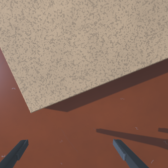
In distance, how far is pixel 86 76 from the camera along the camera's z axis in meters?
0.110

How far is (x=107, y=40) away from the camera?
112 mm

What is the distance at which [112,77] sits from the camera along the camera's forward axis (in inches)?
4.48

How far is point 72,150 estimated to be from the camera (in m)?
0.136

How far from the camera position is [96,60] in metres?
0.111

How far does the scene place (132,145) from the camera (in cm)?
14.9

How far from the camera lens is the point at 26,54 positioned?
0.329 ft
